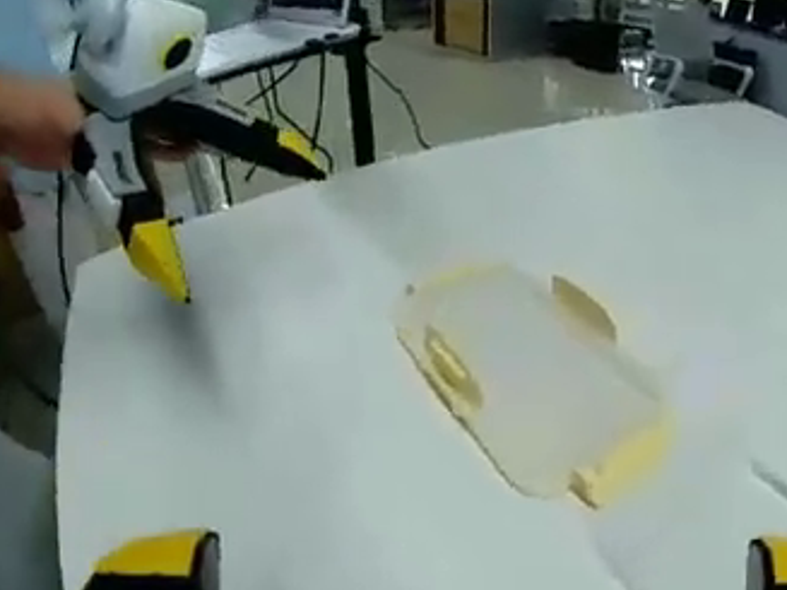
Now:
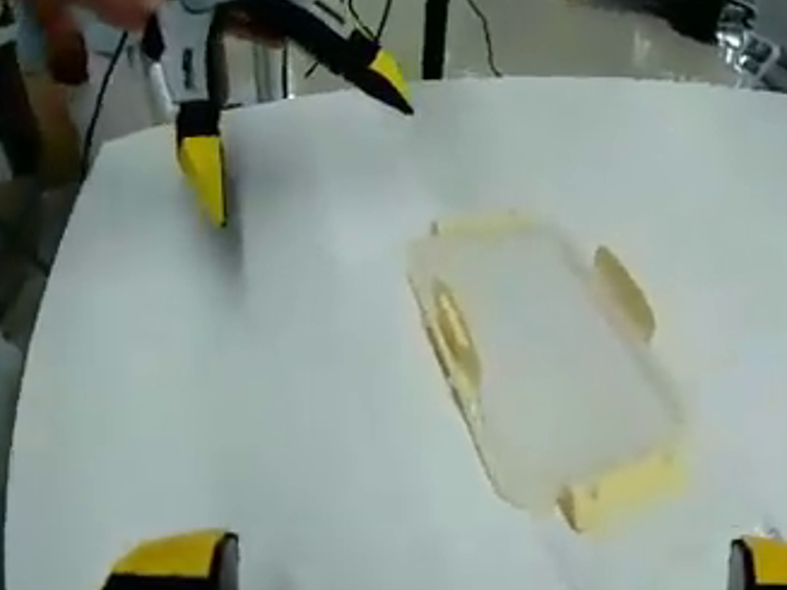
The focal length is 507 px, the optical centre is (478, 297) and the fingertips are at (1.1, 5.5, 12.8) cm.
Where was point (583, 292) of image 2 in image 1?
[550, 315]
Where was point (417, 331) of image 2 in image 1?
[414, 376]
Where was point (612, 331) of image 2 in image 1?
[580, 342]
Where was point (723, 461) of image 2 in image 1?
[708, 426]
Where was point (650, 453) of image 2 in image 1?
[639, 432]
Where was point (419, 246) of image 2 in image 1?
[400, 306]
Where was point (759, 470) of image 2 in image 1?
[742, 426]
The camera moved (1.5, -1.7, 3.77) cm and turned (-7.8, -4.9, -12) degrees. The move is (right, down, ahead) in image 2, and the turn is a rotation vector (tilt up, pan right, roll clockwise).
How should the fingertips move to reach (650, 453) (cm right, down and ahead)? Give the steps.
In image 1: (639, 432)
Lens distortion: significant, but it mostly cancels in the depth
Corrected for the turn = (639, 432) rotated by (7.8, 4.9, 12) degrees = (657, 398)
Disparity in y = 398 - 453 = -55 px
Pixels from centre = 398 - 297 = 101 px
Depth = (focal length · move down - pixels from centre · move ahead) / disparity = (507 · (-1.7) - 101 · 3.77) / (-55) = (-861.9 - 380.77) / (-55) = -1242.67 / (-55) = 22.6 cm
Right of the camera ≈ 8.3 cm
Down from the camera ≈ 7.5 cm
From the fingertips = (right, down, depth) - fingertips = (8.3, 7.5, 22.6) - (1.1, 5.5, 12.8) = (7.2, 2.0, 9.8) cm
Would the fingertips close on that exact spot? no
